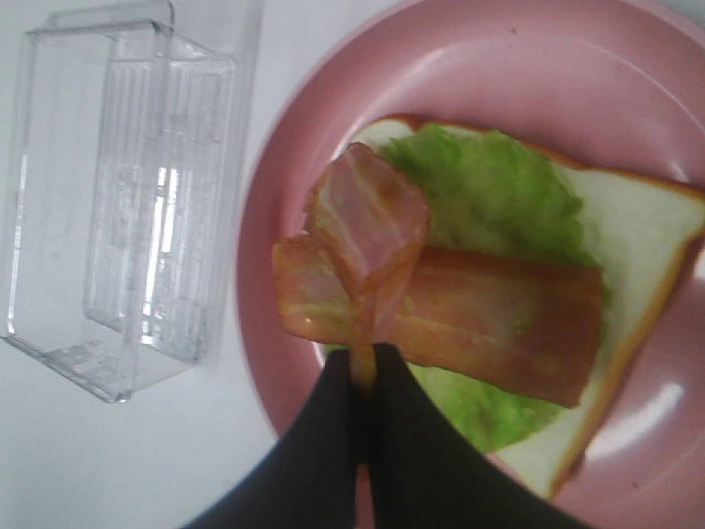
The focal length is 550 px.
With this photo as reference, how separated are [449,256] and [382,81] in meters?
0.082

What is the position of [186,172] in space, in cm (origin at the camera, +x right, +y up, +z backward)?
(-9.4, 4.1, -31.4)

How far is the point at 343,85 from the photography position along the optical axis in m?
0.227

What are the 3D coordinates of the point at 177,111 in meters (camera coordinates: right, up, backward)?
(-0.100, 0.076, -0.317)

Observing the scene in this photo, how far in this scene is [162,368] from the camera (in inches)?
12.34

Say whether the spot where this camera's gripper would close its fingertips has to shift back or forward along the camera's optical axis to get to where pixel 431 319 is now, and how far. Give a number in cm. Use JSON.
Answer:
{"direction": "forward", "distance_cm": 7.2}

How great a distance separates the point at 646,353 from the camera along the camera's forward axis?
0.178m

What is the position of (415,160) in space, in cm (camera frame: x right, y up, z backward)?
(2.3, 3.0, -20.0)

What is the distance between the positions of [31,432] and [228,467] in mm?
214

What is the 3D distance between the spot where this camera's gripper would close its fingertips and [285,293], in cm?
10.8

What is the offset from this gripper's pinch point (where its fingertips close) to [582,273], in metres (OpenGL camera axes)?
(0.067, 0.023, -0.042)

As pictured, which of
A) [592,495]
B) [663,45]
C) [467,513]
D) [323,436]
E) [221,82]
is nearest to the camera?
[467,513]

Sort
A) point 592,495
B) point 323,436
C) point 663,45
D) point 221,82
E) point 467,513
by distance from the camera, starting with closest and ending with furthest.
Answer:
point 467,513
point 323,436
point 663,45
point 592,495
point 221,82

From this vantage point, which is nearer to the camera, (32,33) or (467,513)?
(467,513)

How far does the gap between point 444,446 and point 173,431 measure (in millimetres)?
283

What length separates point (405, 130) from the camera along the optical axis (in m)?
0.207

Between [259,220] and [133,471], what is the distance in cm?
20.4

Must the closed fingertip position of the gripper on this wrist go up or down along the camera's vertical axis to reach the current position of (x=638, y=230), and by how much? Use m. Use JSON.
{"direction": "up", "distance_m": 0.035}

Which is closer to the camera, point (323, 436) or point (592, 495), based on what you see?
point (323, 436)

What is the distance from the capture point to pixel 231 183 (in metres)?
0.295

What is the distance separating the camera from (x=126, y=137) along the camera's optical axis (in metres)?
0.349

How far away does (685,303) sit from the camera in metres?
0.171

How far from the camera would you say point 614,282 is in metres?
0.165

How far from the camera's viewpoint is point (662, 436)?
175mm

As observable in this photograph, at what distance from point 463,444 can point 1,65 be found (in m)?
0.501

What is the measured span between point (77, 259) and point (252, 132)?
6.82 inches

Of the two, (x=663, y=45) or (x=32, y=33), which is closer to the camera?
(x=663, y=45)
